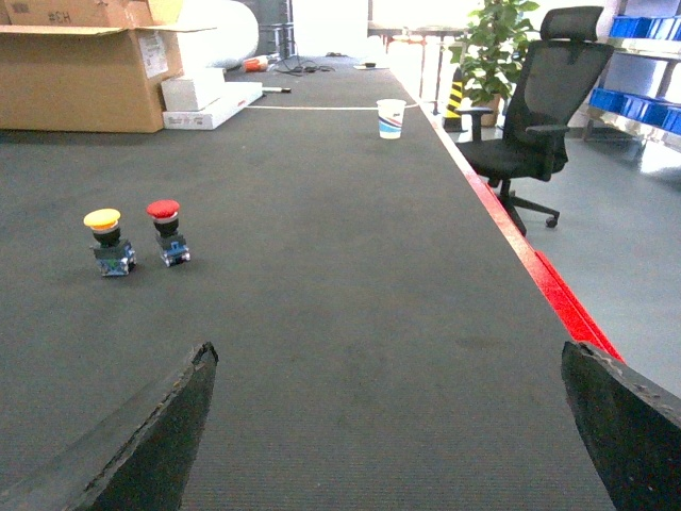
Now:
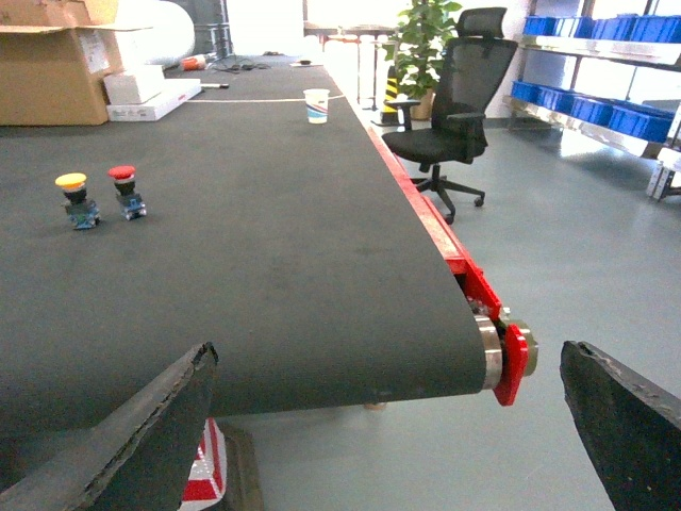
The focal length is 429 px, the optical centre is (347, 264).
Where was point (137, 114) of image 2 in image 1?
[194, 122]
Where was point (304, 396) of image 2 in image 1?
out of view
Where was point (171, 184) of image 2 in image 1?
[223, 215]
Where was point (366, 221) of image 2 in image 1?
[467, 288]
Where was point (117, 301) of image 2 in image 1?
hidden
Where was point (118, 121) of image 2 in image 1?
[173, 129]
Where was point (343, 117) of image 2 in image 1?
[419, 132]
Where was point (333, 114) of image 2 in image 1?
[407, 128]
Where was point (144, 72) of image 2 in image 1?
[203, 76]
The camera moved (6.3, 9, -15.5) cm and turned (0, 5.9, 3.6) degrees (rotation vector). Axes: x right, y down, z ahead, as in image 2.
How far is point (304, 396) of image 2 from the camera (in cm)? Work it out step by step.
Same point in image 1: out of view, so can't triangulate
Depth by eye ≈ 43.9 cm
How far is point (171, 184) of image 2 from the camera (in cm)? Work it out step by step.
Same point in image 1: (223, 215)
Lens distortion: small
Corrected for the turn = (223, 215) rotated by (0, -5.9, -3.6) degrees = (171, 223)
Shift in y = 223 - 184 = 39 px
Pixels from centre = 223 - 264 = -41 px
Depth = (focal length · move down - pixels from centre · move ahead) / shift = (429 · 9 - (-41) · (-15.5)) / 39 = (3861 - 635.5) / 39 = 3225.5 / 39 = 82.7 cm
